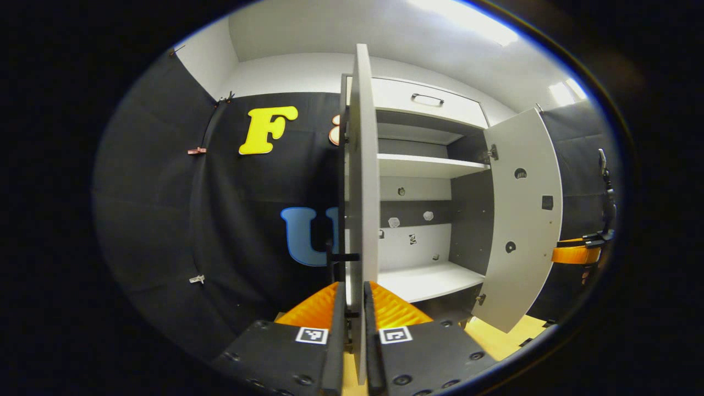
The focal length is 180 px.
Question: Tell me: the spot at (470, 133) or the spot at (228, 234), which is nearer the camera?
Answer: spot at (470, 133)

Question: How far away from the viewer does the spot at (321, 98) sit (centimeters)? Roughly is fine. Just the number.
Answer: 78

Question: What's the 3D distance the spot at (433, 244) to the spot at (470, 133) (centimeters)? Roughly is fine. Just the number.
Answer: 56

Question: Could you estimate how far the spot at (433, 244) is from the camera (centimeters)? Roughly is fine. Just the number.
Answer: 73

